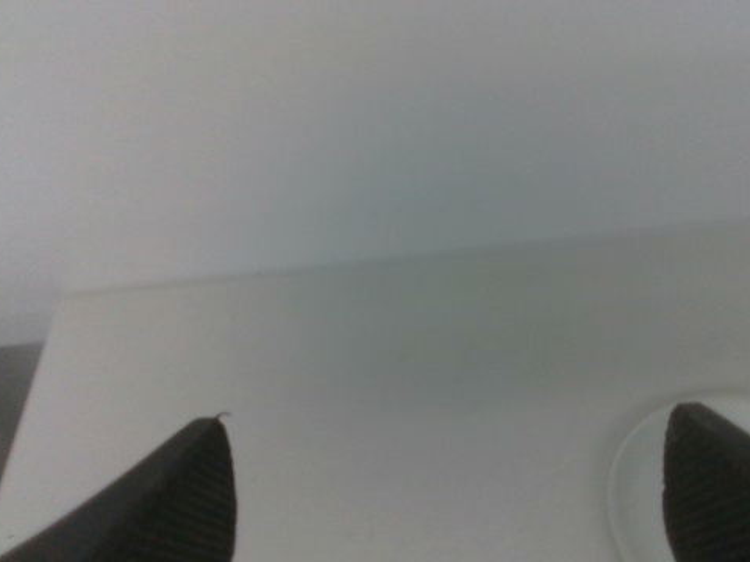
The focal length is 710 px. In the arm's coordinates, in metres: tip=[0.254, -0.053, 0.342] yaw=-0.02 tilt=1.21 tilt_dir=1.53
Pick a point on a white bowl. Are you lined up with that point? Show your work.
White bowl: at (644, 470)
Where the gripper would land if it went straight down: below the image
Gap right in the image ≈ 0.151 m
Gap up in the image ≈ 0.199 m
Image right, in the arm's axes = (cos(yaw), sin(yaw)) = (cos(-0.02), sin(-0.02)) = (1.000, -0.020)
Image up, in the arm's axes = (-sin(yaw), cos(yaw)) = (0.020, 1.000)
Move = gap right × image right + gap up × image up = 0.151 × (1.000, -0.020) + 0.199 × (0.020, 1.000) = (0.155, 0.196) m
Target = tip + move = (0.254, -0.053) + (0.155, 0.196) = (0.409, 0.143) m
Length of the move = √(0.155² + 0.196²) = 0.250 m
Lined up (within 0.02 m)? 0.250 ≥ 0.02, so no
